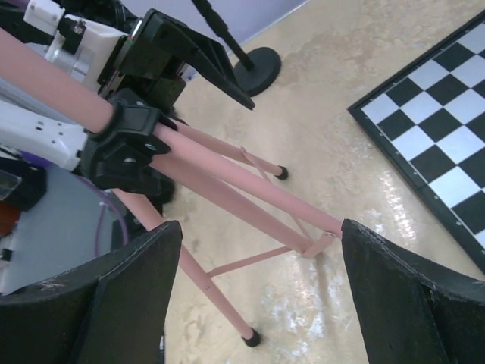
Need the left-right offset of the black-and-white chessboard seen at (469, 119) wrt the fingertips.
23.7 cm right, more or less.
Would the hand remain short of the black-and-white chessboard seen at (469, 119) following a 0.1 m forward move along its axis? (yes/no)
yes
